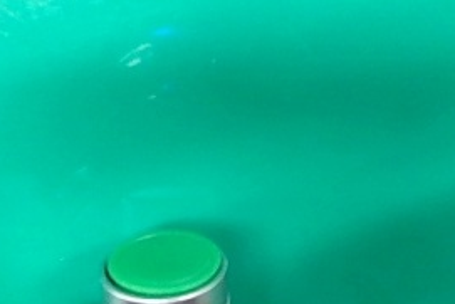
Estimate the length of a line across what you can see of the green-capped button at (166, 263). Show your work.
Real span ≈ 2.4 cm
Endpoints: (108, 263), (220, 263)
Span in the image = 220 − 108 = 112 px
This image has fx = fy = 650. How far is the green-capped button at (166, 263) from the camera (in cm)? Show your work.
Distance = focal length × real span ÷ span in the image = 650 × 2.4 ÷ 112 = 13.9 cm
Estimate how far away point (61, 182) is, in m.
0.15
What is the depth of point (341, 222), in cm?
16.0
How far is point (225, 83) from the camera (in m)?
0.15
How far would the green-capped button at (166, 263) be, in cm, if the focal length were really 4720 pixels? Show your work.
Distance = focal length × real span ÷ span in the image = 4720 × 2.4 ÷ 112 = 101.1 cm
